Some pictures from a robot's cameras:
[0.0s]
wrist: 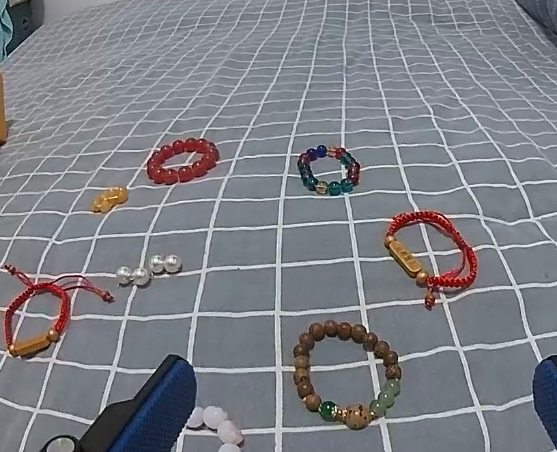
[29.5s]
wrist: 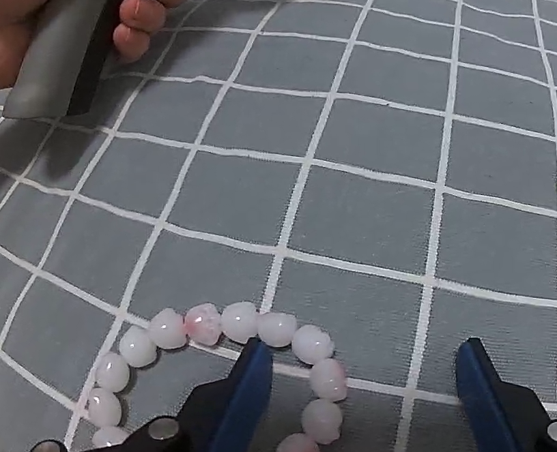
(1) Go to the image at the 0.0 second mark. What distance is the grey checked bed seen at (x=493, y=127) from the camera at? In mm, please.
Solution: 396
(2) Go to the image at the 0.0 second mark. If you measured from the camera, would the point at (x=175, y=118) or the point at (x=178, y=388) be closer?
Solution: point at (x=178, y=388)
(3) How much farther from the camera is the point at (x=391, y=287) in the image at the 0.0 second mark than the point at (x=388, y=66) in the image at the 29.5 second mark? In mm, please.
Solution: 65
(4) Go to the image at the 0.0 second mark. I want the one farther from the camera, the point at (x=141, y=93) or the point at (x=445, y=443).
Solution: point at (x=141, y=93)
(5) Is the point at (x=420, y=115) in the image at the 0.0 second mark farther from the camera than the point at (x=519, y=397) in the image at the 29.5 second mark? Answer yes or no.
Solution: Yes.
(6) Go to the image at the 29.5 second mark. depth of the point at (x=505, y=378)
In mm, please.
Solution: 107
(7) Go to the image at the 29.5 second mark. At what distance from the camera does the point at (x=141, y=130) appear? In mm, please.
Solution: 181
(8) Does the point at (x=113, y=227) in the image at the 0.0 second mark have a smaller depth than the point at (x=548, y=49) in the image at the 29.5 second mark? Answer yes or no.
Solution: No.
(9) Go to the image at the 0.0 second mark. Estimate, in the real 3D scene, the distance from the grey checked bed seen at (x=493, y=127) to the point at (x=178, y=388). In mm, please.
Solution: 414
